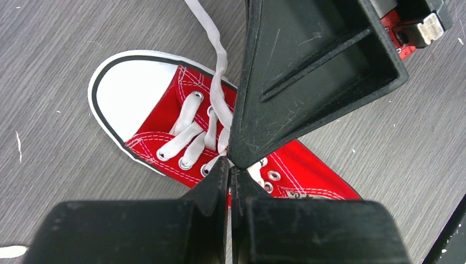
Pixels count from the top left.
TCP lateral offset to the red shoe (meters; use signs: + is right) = -0.053
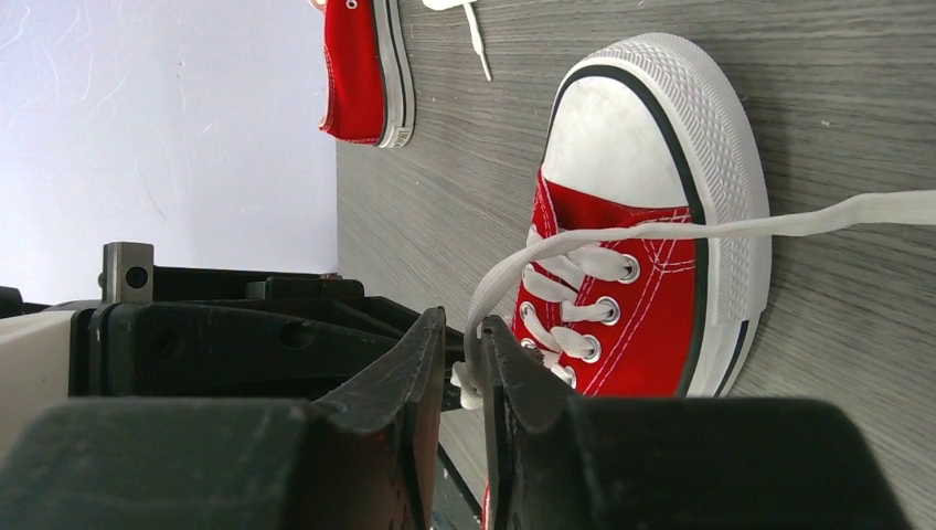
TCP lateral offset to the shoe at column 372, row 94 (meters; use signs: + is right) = -0.073
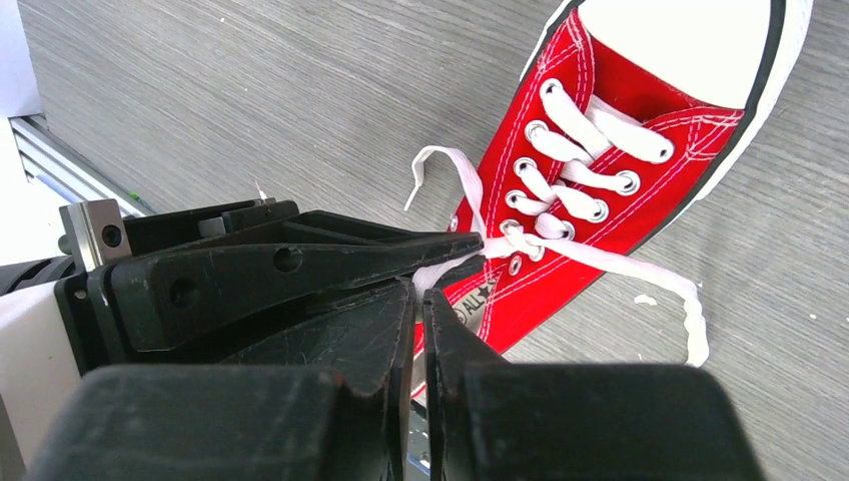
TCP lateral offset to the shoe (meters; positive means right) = 0.082
